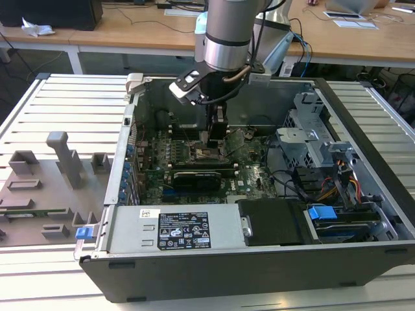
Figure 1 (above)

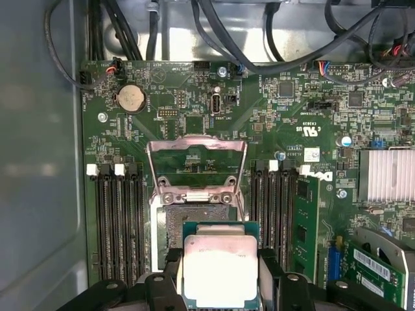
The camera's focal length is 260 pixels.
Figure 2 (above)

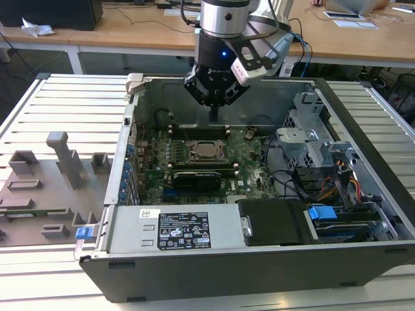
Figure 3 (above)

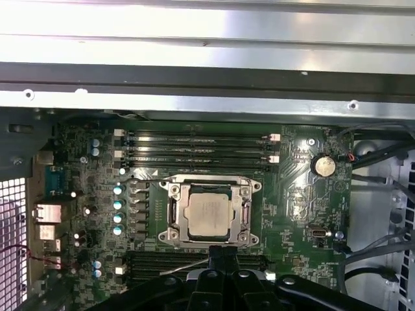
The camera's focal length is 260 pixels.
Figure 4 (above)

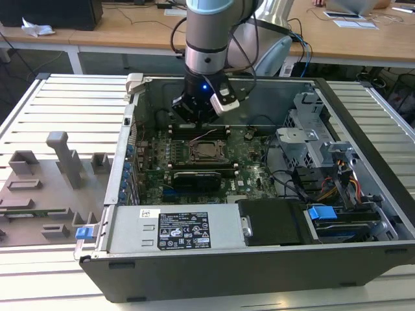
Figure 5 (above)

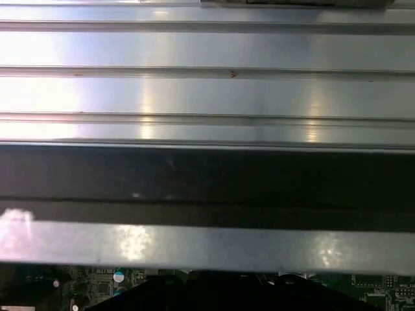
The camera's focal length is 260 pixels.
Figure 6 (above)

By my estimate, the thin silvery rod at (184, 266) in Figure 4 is 260 millimetres from the camera.
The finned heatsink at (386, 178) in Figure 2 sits 205 millimetres from the camera.
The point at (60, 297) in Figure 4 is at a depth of 255 millimetres.
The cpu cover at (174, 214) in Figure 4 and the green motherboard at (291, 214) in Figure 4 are 120 millimetres apart.
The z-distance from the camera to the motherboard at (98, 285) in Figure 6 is 188 millimetres.
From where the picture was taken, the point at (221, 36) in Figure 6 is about 219 millimetres away.
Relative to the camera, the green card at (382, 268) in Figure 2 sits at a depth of 160 millimetres.
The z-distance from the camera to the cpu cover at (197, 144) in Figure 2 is 206 millimetres.
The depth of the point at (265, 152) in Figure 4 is 255 millimetres.
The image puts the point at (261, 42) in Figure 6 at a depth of 218 millimetres.
